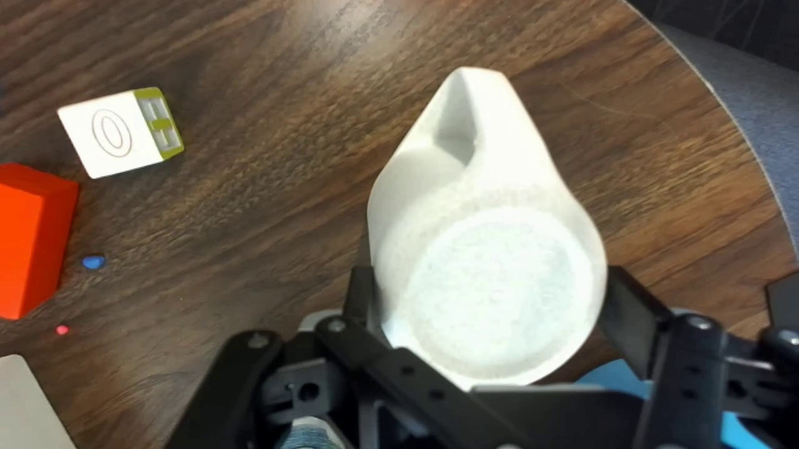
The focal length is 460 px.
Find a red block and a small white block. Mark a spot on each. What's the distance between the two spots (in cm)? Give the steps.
Red block: at (37, 195), depth ≈ 19.6 cm
Small white block: at (120, 128), depth ≈ 19.0 cm
Difference in the image plane ≈ 4.8 cm
Depth difference = 19.6 - 19.0 = 0.6 cm
Total distance = √(difference in the image plane² + depth difference²) = √(4.8² + 0.6²) = 4.8 cm
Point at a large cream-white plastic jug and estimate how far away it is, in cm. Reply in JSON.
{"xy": [489, 262], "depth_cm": 13.4}
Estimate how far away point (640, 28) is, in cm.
23.2
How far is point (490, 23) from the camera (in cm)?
22.4
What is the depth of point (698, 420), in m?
0.078
